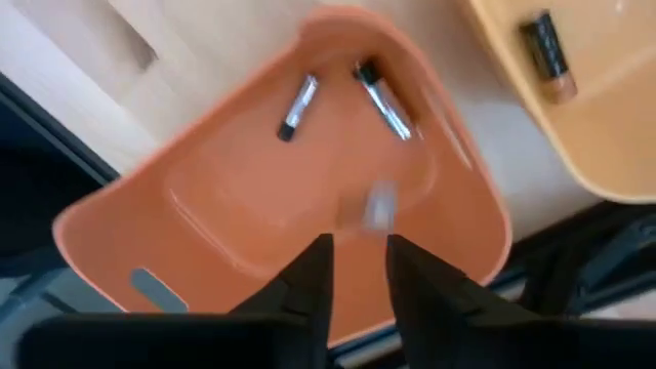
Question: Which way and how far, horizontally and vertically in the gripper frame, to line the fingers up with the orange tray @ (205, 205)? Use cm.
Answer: left 10.2 centimeters; down 4.3 centimeters

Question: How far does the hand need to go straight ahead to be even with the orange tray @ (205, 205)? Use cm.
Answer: roughly 12.6 centimeters

